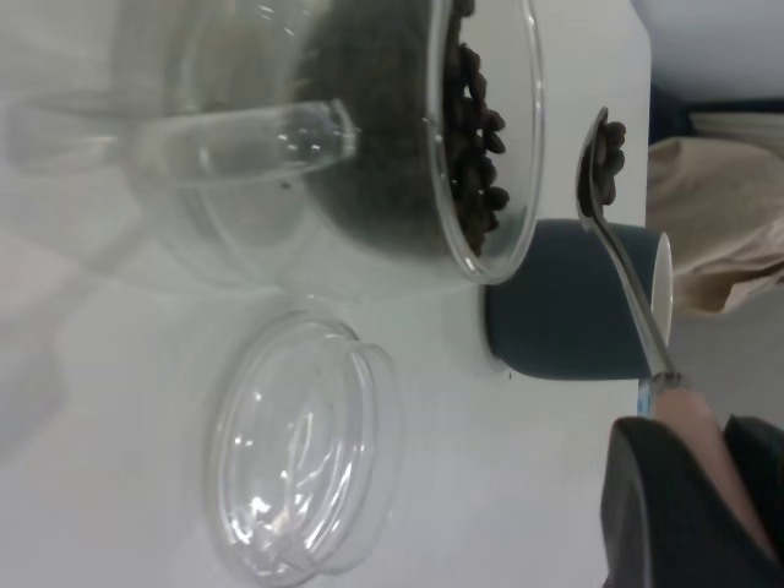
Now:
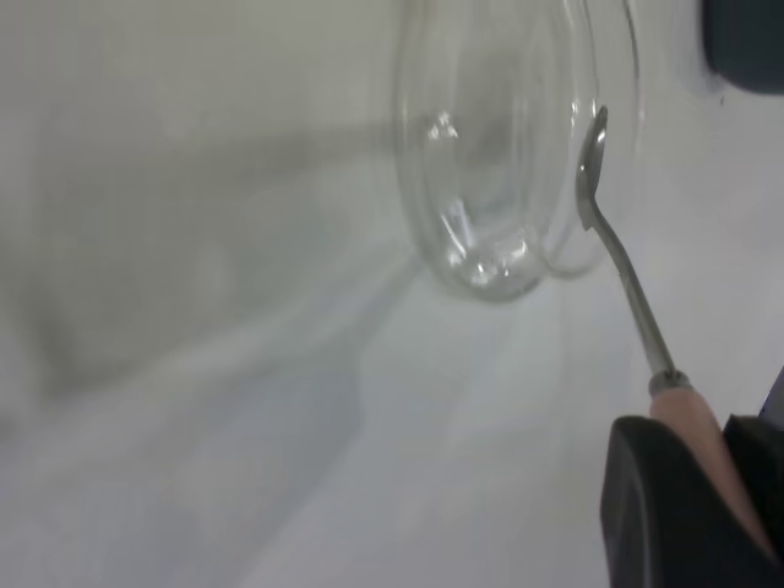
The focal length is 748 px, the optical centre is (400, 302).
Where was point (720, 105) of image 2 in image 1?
[509, 379]
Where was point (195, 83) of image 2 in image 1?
[46, 470]
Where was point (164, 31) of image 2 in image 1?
[28, 441]
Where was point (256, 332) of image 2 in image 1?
out of view
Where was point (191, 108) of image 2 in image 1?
[41, 488]
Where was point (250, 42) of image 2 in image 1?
[92, 431]
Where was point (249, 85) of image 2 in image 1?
[88, 460]
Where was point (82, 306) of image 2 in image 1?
out of view
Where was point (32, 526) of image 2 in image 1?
out of view
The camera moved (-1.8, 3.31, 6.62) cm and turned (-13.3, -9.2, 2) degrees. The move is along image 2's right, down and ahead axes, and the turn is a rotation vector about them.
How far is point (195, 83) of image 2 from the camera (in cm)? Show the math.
Same point in image 1: (46, 470)
Lens distortion: small
With the camera's turn undone = (46, 470) rotated by (13.3, 9.2, -2) degrees = (193, 298)
Disparity in y = 298 - 83 = 215 px
Pixels from centre = 298 - 302 = -4 px
Depth = (focal length * move down - pixels from centre * move ahead) / disparity = (748 * 3.31 - (-4) * 6.62) / 215 = (2475.88 - (-26.48)) / 215 = 2502.36 / 215 = 11.6 cm
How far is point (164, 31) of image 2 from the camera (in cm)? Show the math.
Same point in image 1: (28, 441)
Lens distortion: small
With the camera's turn undone = (28, 441) rotated by (13.3, 9.2, -2) degrees = (175, 272)
Disparity in y = 272 - 31 = 241 px
Pixels from centre = 272 - 302 = -30 px
Depth = (focal length * move down - pixels from centre * move ahead) / disparity = (748 * 3.31 - (-30) * 6.62) / 241 = (2475.88 - (-198.6)) / 241 = 2674.48 / 241 = 11.1 cm
